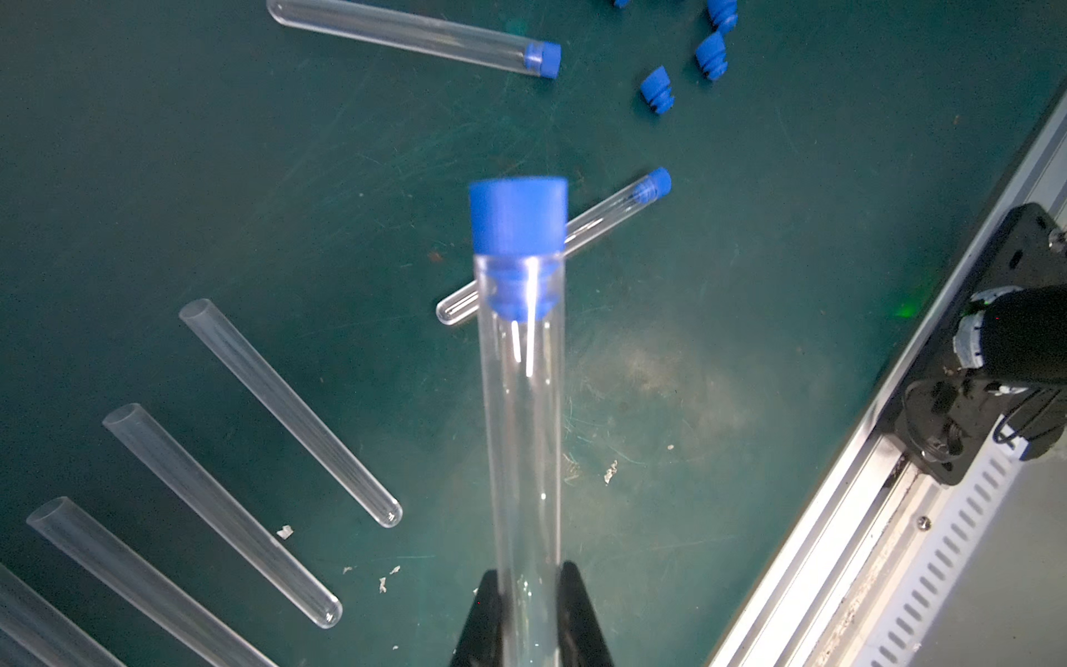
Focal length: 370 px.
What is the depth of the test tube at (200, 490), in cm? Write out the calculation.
Real size ≈ 15.5 cm
Edge pixels: (116, 409), (337, 621)
Apparent size = √((337 - 116)² + (621 - 409)²) = 306 px
Depth = focal length × real size / apparent size = 370 × 15.5 / 306 = 18.7 cm
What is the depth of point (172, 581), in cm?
19.5
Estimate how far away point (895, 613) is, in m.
0.263
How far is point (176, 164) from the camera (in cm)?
19.5
